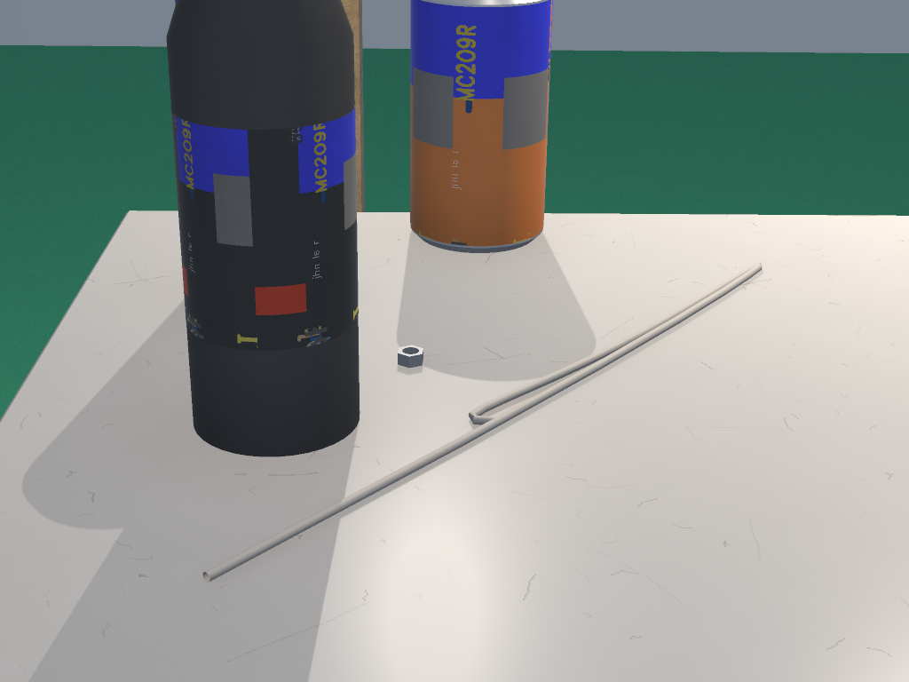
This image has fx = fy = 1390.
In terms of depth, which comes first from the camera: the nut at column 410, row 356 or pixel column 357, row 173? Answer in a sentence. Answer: Between the nut at column 410, row 356 and pixel column 357, row 173, the one more in the foreground is the nut at column 410, row 356.
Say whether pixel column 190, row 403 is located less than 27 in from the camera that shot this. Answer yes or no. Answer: yes
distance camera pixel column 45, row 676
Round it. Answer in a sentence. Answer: The estimated depth of pixel column 45, row 676 from the camera is 14 in.
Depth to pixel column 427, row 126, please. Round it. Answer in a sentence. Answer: Looking through the camera, pixel column 427, row 126 is about 25 in away.
